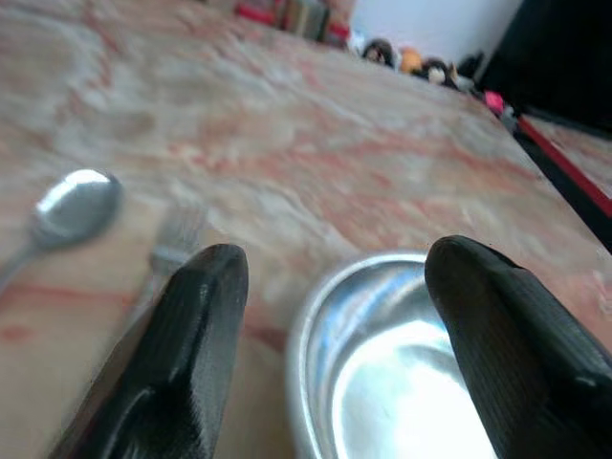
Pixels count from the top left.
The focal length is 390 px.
Which is at a greater distance from the camera, the spot at [309, 343] or the spoon at [72, 206]? -> It would be the spoon at [72, 206].
Give me the range from the camera to the spot at [54, 202]. -> The camera is 21.6 cm from the spot at [54, 202].
How far into the scene is the fork at [177, 239], counting from the camera? -> I'd say 24.4 cm.
I want to know how far the spoon at [72, 206] is from the spot at [394, 62]. -> The distance is about 135.0 cm.
How far away from the viewer does the spot at [260, 306] sit? -> Depth: 22.1 cm.
how far apart the spot at [109, 145] and the fork at [177, 239] -> ~12.0 cm
